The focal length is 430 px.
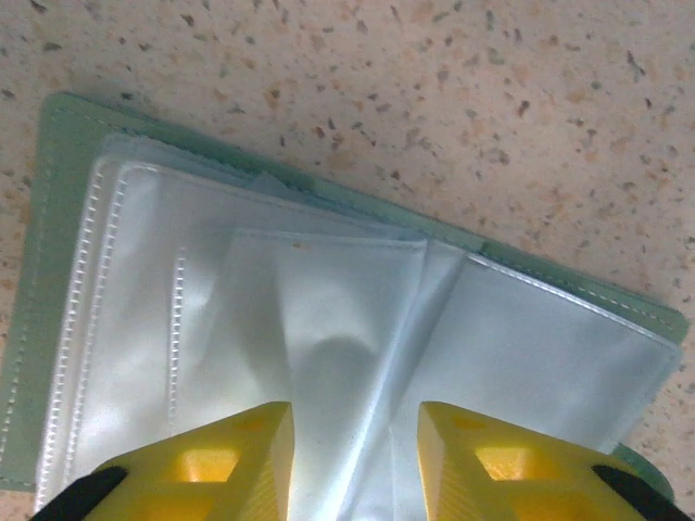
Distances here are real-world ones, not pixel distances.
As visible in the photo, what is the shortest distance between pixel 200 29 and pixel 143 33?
0.01 meters

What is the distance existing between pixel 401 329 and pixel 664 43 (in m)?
0.09

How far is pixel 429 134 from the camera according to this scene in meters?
0.10

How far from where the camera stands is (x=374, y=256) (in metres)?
0.10

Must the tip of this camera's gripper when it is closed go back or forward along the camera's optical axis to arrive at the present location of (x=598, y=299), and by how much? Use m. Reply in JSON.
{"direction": "forward", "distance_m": 0.018}

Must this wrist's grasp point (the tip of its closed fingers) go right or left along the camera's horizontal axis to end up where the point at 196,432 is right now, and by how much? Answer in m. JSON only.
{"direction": "left", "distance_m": 0.029}

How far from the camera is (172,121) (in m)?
0.10

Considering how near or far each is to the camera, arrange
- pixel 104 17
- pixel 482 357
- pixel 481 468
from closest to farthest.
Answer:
1. pixel 481 468
2. pixel 104 17
3. pixel 482 357

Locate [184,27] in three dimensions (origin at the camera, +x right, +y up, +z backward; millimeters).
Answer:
(-35, 51, -90)

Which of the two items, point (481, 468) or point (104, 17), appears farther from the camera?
point (104, 17)

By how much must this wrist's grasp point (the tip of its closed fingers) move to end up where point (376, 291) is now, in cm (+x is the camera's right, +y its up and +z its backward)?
(0.5, 2.8, -1.0)

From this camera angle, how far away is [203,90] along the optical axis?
0.309 feet

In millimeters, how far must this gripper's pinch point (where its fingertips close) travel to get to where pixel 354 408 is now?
18

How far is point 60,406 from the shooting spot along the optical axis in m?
0.11

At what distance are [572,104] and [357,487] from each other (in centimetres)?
11.4

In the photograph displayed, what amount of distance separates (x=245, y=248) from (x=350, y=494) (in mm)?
76

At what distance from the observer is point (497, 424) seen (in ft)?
0.25

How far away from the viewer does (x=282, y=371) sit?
10.6 cm

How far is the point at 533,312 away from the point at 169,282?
0.09 m

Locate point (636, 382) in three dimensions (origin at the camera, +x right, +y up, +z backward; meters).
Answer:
(0.080, -0.033, -0.118)

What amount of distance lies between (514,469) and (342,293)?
0.167 feet

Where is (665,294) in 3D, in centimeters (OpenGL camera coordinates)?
(8.4, -0.8, -11.1)

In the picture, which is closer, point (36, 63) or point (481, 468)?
point (481, 468)

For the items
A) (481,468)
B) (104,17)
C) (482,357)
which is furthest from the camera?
(482,357)

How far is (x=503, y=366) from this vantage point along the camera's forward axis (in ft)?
0.37

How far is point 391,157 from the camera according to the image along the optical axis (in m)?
0.10
